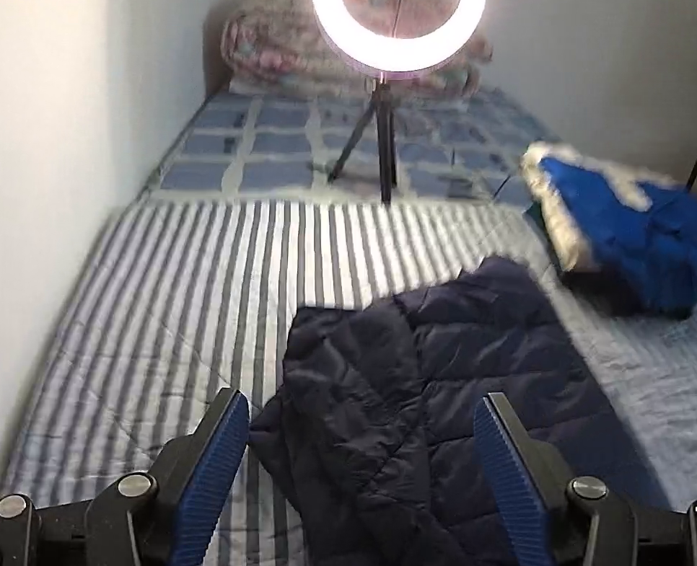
pixel <231, 361> distance to camera - 436mm
depth reading for pixel <462, 313> - 388mm
deeper object, pixel <3, 329> vs pixel <599, 292> - Pixel <599, 292>
nearer the camera, pixel <680, 326> or pixel <288, 505> - Pixel <288, 505>
estimated depth of pixel <334, 210> - 677mm
